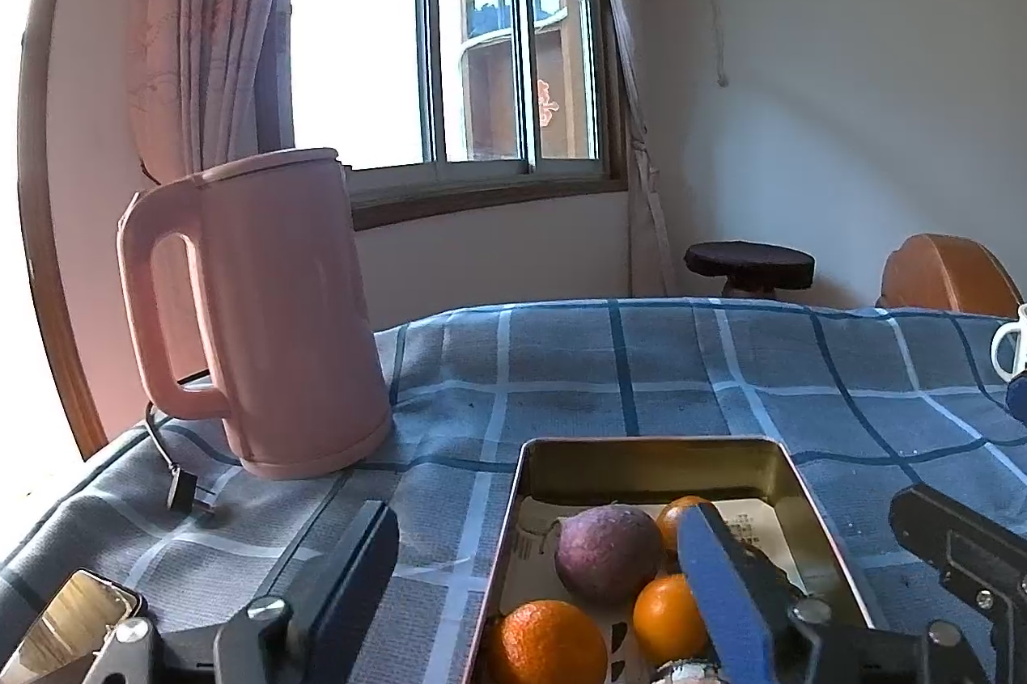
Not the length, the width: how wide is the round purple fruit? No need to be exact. From the image, the width of the round purple fruit is estimated at 48 mm.
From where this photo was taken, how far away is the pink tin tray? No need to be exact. Looking through the camera, the pink tin tray is about 274 mm away.
